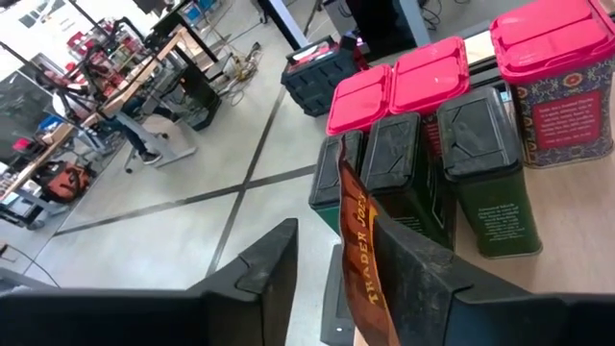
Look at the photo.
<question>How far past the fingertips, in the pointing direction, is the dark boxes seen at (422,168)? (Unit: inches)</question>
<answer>Estimated 2.5 in.</answer>
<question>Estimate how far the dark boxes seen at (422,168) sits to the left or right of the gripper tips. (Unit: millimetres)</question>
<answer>51 mm right or so.</answer>
